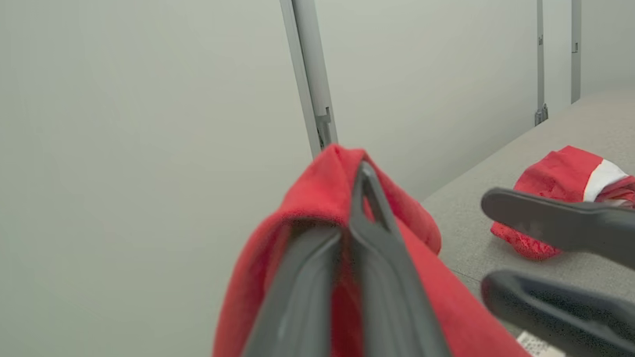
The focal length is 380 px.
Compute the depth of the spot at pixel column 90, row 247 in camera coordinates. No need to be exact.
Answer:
57 cm
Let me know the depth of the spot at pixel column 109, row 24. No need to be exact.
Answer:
53 cm
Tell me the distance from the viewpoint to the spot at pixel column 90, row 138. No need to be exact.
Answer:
54 cm
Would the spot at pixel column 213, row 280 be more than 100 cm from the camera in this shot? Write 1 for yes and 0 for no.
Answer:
0
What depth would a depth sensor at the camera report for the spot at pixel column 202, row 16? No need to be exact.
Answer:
60 cm
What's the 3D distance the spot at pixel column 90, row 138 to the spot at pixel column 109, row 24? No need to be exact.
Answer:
16 cm
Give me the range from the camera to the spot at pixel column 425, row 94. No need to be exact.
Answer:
98 cm
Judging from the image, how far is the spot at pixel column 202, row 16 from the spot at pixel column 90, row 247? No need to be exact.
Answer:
38 cm
